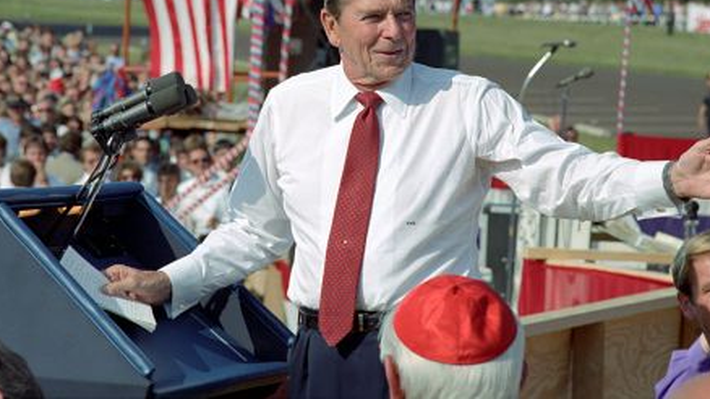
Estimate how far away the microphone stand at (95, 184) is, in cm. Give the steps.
Opposite edges: (130, 128), (68, 239)
Physical size across the line of sight ≈ 26.4 cm
Size in pixels = sqrt((130 - 68)^2 + (239 - 128)^2) = 127 px
Focal length ≈ 1600 px
Depth = focal length * physical size / size in pixels = 1600 * 26.4 / 127 = 332.6 cm
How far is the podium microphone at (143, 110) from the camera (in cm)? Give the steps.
Opposite edges: (91, 134), (190, 84)
Physical size across the line of sight ≈ 22.6 cm
Size in pixels = sqrt((190 - 91)^2 + (134 - 84)^2) = 111 px
Depth = focal length * physical size / size in pixels = 1600 * 22.6 / 111 = 325.8 cm
